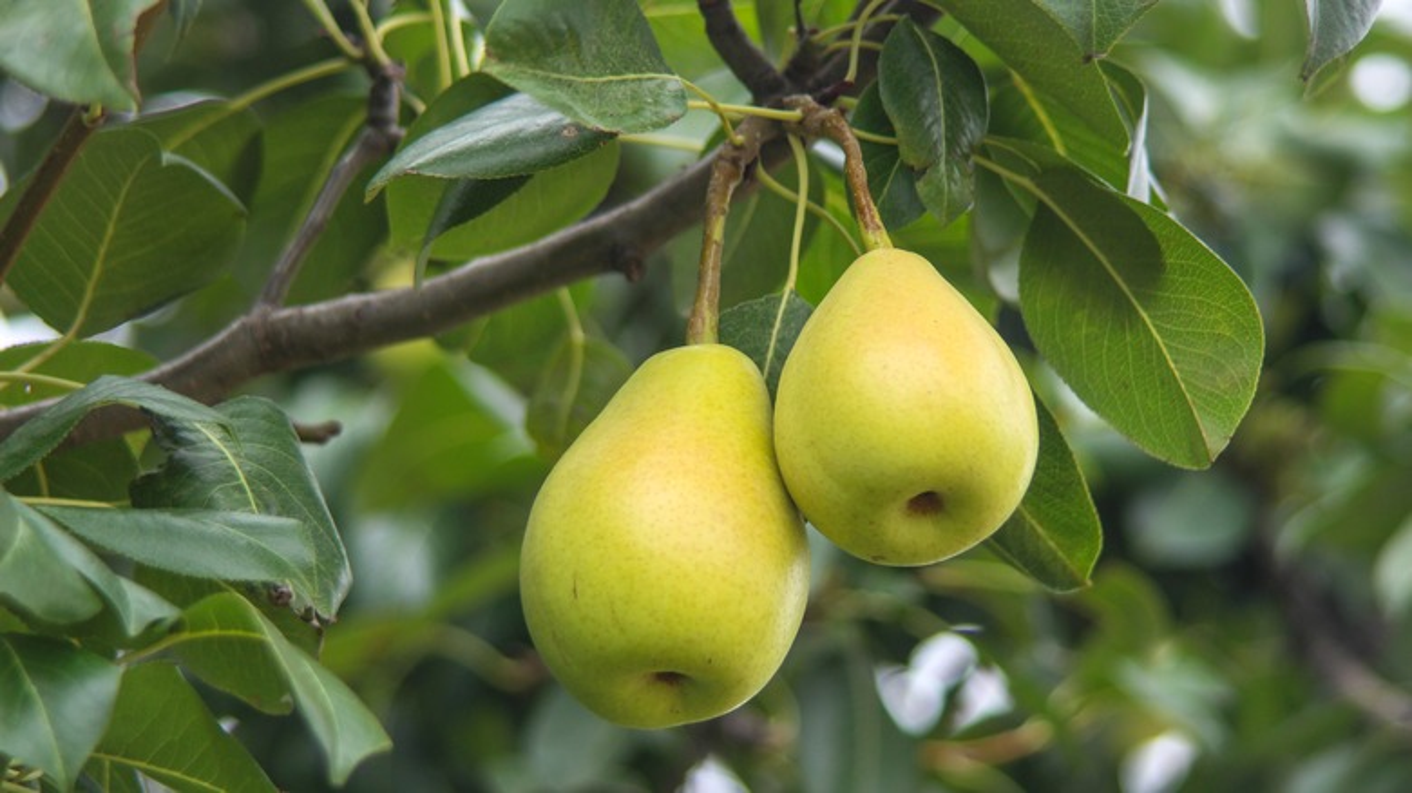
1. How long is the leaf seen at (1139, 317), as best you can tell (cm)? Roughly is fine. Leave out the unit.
8
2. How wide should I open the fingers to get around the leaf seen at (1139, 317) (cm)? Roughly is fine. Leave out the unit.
5
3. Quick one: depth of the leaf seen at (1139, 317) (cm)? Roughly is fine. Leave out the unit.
67
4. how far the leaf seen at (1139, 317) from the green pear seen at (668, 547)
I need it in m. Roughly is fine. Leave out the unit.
0.17
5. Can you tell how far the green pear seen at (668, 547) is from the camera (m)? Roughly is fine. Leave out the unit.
0.56
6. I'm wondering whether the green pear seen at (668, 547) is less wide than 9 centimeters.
Yes.
